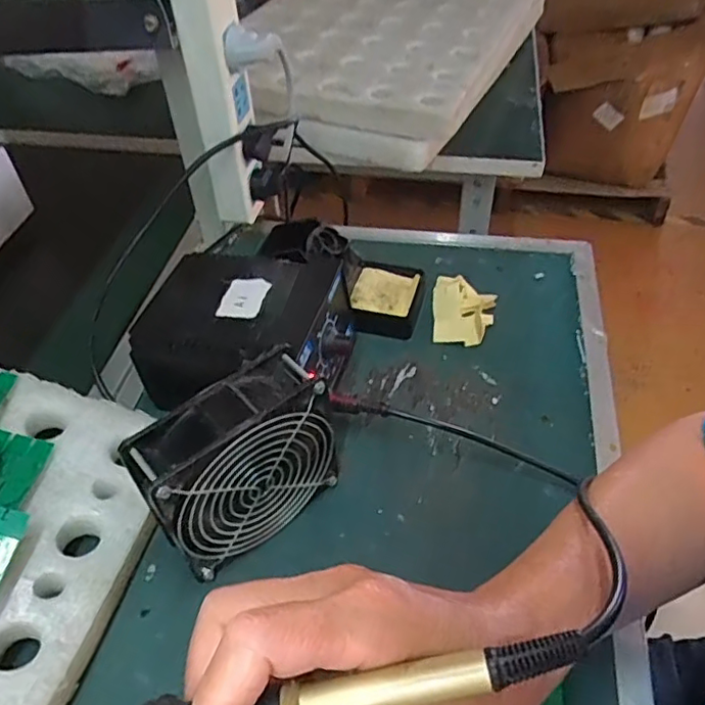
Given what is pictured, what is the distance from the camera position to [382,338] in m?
0.55

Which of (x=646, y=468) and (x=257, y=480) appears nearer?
(x=646, y=468)

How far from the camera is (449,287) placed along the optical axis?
22.62 inches

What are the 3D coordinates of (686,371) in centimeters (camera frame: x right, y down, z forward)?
(84.9, 4.9, 155.1)

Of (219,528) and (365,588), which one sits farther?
(219,528)

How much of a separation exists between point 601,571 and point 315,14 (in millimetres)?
917

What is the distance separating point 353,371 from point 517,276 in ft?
0.66

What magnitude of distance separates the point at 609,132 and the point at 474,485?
5.544ft

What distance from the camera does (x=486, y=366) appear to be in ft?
1.72

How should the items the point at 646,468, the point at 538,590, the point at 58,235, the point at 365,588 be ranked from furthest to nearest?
the point at 58,235
the point at 646,468
the point at 538,590
the point at 365,588

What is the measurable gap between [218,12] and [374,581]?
0.45 meters

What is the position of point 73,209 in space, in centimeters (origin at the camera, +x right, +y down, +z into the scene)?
(-35.2, -17.9, 78.7)

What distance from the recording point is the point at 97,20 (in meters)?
0.48

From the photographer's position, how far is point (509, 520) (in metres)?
0.43

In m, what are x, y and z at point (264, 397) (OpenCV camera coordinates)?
(-0.053, 0.028, 0.372)

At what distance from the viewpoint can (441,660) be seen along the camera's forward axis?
190 mm

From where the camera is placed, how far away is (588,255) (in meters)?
0.62

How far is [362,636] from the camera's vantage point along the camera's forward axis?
0.19 metres

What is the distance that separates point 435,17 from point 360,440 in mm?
682

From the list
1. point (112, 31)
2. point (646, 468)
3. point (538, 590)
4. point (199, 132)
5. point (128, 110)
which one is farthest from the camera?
point (128, 110)

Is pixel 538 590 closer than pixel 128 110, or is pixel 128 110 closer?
pixel 538 590

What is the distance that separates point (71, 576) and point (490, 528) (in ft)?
0.90

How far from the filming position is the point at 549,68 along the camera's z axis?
66.12 inches
